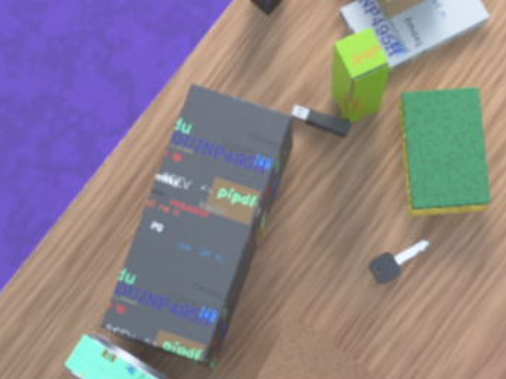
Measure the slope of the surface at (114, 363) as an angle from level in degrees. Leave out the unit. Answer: 8
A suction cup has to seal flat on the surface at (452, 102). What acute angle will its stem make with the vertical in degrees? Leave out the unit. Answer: 0
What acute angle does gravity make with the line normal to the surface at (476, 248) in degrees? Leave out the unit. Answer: 0
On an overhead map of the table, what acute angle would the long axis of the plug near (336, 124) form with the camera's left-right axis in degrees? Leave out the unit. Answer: 21
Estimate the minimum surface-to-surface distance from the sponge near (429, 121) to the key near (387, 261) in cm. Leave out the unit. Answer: 2.1
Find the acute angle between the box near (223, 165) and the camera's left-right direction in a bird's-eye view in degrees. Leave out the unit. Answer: 71
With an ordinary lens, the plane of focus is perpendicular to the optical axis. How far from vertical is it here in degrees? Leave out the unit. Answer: 76
